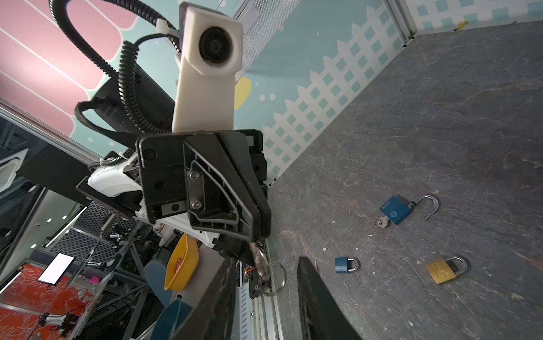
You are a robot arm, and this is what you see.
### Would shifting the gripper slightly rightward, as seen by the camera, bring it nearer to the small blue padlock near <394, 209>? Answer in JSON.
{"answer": "yes"}

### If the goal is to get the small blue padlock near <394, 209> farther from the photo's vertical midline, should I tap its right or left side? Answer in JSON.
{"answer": "left"}

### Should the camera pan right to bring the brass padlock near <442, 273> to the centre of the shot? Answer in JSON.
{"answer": "yes"}

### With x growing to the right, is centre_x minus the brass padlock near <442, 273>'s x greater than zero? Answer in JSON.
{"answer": "no"}

